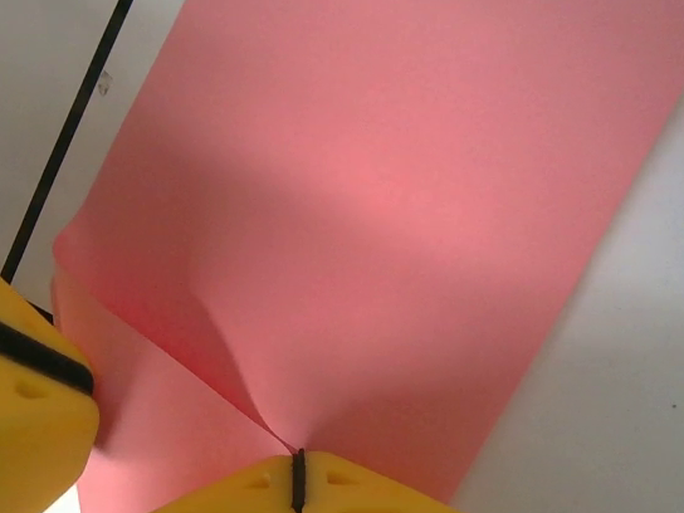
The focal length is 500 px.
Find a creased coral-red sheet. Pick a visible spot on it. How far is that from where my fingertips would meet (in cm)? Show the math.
Where the fingertips would meet: at (299, 484), depth ≈ 9.3 cm
Creased coral-red sheet: at (355, 198), depth ≈ 9.8 cm
Forward = object depth − fingertip depth = 9.8 − 9.3 = 0.5 cm
Right of the fingertips ≈ 1.1 cm
Down from the fingertips ≈ -5.5 cm
Straight-line distance = √(forward² + right² + down²) = √(0.5² + 1.1² + (-5.5)²) = 5.6 cm
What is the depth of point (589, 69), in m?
0.089
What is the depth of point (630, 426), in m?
0.083
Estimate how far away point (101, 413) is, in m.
0.107
